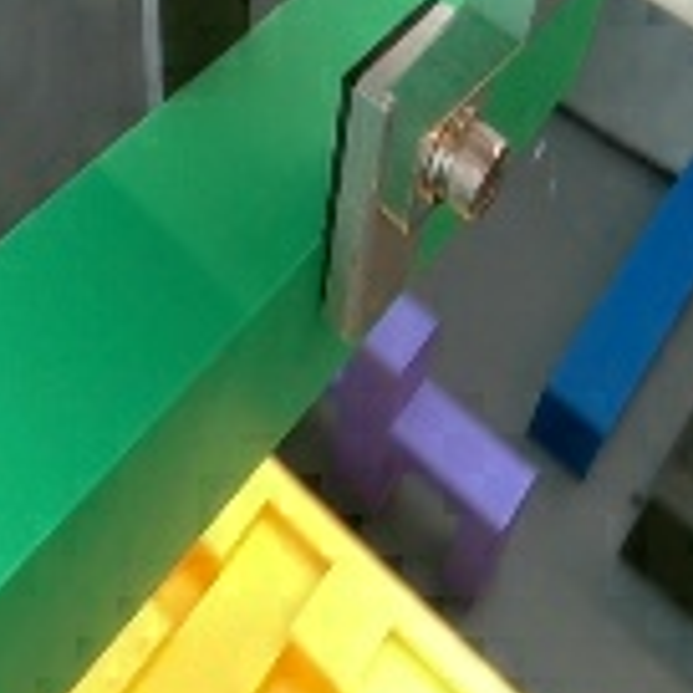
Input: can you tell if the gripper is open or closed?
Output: no, the photo doesn't clearly show whether it's open or closed.
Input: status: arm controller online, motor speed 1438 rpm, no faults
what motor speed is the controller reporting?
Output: 1438 rpm
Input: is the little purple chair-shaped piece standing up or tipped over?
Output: it's standing upright.
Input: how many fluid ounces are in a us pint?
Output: 16 fluid ounces
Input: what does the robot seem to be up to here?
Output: maybe handling or sorting colourful pieces
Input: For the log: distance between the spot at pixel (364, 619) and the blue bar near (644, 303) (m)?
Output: 0.238 meters
